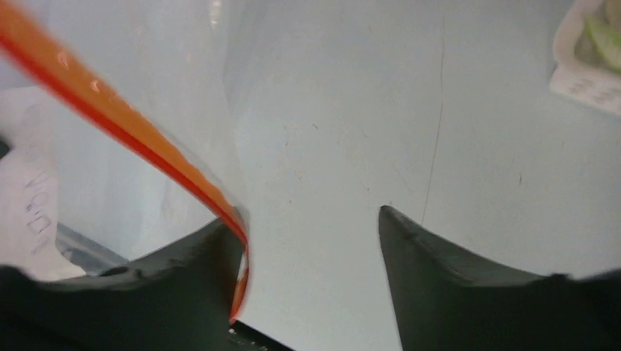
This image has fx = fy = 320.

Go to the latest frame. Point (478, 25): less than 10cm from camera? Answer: No
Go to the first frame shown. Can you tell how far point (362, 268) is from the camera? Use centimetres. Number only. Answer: 30.7
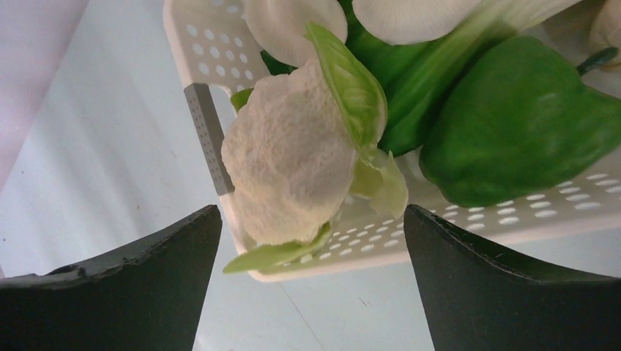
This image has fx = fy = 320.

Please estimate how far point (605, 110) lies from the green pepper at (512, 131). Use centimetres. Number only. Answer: 3.1
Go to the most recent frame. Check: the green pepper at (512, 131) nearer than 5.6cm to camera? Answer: No
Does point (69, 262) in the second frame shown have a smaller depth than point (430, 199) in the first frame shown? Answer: No
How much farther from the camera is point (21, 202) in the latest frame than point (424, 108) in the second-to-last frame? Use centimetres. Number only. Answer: 29.6
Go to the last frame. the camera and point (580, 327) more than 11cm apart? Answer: No
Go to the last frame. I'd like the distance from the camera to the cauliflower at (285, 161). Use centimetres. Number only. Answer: 15.4
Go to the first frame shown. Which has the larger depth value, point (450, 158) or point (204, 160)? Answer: point (204, 160)
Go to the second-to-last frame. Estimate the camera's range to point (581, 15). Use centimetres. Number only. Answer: 16.5
